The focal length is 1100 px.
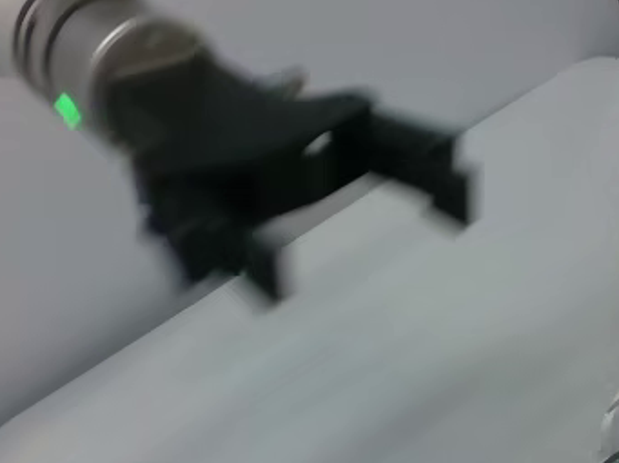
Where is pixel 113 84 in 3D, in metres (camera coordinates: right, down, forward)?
(-0.076, -0.057, 0.444)

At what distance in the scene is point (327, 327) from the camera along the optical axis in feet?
2.396

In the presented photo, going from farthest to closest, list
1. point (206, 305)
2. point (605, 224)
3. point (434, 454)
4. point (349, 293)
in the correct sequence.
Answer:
point (206, 305) > point (349, 293) > point (605, 224) > point (434, 454)

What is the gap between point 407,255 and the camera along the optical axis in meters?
0.770

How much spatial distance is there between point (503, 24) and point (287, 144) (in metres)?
0.553

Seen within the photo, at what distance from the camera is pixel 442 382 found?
0.598 metres

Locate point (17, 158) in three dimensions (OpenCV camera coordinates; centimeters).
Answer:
(-21.6, -5.3, 84.2)

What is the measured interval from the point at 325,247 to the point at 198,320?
0.113m

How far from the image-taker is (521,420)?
1.738 ft

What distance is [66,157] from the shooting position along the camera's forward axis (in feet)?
2.802

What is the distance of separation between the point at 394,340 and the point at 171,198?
11.64 inches

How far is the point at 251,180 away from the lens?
0.411 metres

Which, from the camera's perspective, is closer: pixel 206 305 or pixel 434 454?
pixel 434 454

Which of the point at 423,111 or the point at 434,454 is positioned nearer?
the point at 434,454

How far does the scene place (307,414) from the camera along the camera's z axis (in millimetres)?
640

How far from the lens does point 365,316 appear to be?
716 mm

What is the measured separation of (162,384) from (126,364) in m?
0.077

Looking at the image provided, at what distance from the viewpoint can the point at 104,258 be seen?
2.894 feet

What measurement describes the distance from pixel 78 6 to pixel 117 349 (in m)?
0.486

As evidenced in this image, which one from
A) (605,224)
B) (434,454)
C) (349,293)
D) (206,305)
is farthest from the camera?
(206,305)

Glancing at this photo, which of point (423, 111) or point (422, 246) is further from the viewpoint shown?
point (423, 111)

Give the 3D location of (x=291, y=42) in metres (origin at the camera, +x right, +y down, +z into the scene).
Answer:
(-0.014, -0.147, 0.876)

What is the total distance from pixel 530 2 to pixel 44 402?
0.508m
